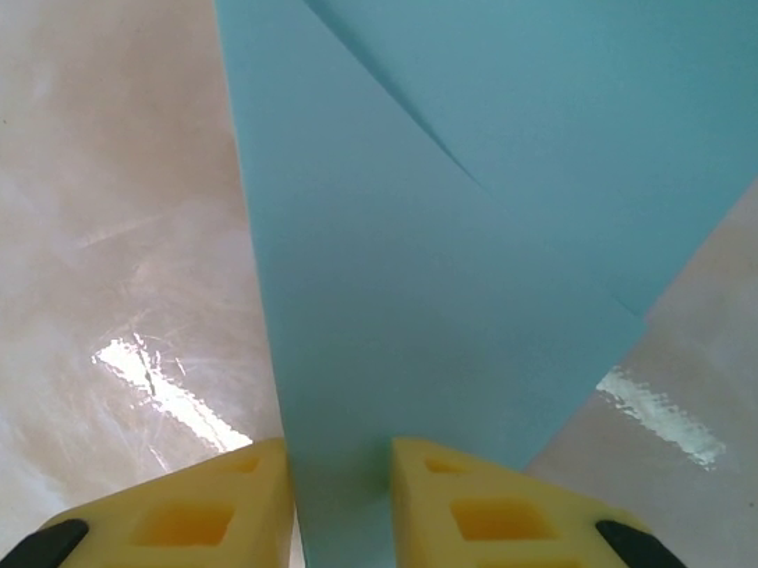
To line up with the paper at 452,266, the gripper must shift right.
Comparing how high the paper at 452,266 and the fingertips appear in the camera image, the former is higher.
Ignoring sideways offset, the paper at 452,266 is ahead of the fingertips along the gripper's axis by 2.1 centimetres.
